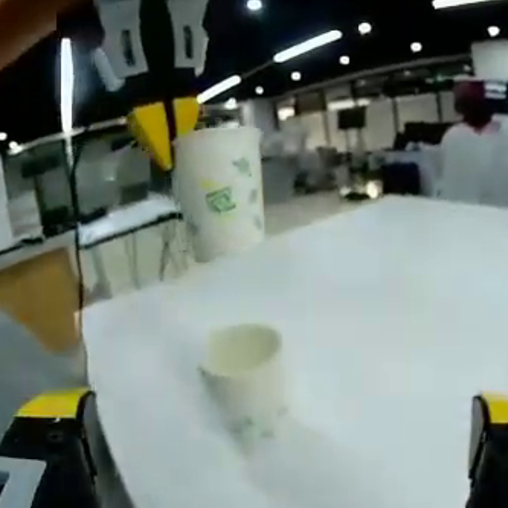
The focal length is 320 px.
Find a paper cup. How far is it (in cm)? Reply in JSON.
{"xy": [218, 188], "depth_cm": 20.1}
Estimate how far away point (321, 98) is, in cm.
533.9
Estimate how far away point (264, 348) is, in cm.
27.8
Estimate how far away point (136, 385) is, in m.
0.374
